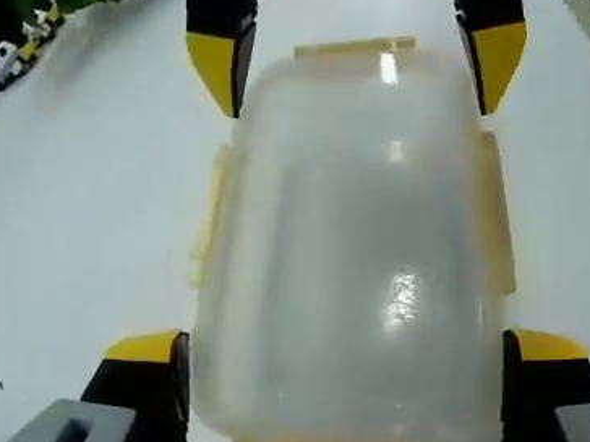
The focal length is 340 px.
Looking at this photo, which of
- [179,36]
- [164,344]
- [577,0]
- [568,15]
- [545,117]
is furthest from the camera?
[577,0]

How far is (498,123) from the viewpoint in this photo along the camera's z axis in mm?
187

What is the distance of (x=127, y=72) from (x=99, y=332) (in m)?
0.293

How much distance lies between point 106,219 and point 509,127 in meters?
0.318

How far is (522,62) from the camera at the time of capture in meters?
0.196

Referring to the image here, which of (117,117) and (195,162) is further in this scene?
(117,117)

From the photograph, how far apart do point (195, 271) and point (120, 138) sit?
0.572 ft

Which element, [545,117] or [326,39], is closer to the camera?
[545,117]

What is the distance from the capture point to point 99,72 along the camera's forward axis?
38.6cm

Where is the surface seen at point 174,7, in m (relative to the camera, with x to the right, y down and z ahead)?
(-0.184, -0.284, 0.391)

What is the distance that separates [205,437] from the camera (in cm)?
17.4

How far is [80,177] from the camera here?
0.994ft

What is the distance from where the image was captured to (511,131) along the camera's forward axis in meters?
0.182

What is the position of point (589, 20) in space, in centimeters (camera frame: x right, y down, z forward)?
(144.6, -98.7, 101.6)

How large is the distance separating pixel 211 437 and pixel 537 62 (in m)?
0.345

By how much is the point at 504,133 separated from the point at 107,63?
0.472m

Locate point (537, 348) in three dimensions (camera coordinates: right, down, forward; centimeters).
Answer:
(6.9, 4.2, 7.9)

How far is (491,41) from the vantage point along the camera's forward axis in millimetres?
87

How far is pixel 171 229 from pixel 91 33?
50.4 cm

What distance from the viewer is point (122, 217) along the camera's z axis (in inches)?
10.17

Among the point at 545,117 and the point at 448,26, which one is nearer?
the point at 545,117

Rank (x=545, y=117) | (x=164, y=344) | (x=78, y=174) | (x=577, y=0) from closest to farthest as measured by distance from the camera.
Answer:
(x=164, y=344) < (x=545, y=117) < (x=78, y=174) < (x=577, y=0)

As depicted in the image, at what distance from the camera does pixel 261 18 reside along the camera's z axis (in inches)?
12.09
